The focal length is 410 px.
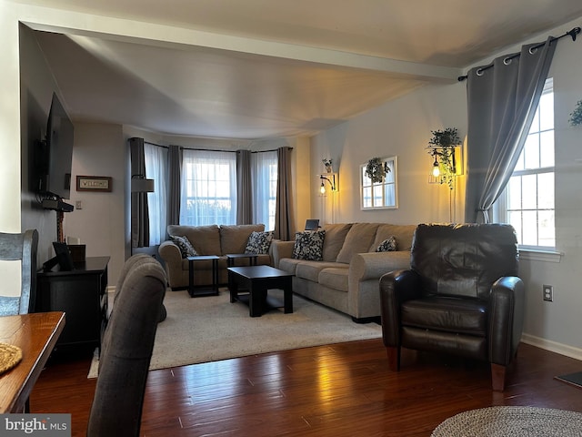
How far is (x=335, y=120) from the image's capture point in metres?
5.96

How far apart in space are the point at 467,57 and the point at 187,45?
2.45m

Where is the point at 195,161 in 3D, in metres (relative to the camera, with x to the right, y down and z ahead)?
(-1.64, -0.98, 7.07)

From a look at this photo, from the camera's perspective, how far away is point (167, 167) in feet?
22.3

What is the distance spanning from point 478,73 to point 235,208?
463 centimetres

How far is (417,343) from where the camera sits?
2.72 m

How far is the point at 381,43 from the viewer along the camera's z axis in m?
3.35

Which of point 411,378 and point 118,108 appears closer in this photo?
point 411,378

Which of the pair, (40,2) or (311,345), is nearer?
(40,2)

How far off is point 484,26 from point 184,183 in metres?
5.13

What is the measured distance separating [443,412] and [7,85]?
333 centimetres

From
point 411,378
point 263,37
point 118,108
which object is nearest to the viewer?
point 411,378

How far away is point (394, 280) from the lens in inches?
110

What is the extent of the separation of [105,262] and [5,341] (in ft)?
8.38

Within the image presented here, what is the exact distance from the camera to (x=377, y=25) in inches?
120

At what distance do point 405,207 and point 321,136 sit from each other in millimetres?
2466

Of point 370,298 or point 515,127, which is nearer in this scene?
point 515,127

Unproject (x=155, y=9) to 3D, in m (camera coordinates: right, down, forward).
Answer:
(-0.92, -1.41, 2.77)

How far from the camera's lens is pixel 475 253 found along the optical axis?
3006 millimetres

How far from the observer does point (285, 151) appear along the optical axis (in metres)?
7.00

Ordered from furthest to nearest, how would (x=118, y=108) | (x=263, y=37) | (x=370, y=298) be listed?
(x=118, y=108) > (x=370, y=298) > (x=263, y=37)

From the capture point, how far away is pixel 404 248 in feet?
14.0

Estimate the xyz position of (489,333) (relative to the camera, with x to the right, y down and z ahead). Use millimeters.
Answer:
(1194, 691, 2463)
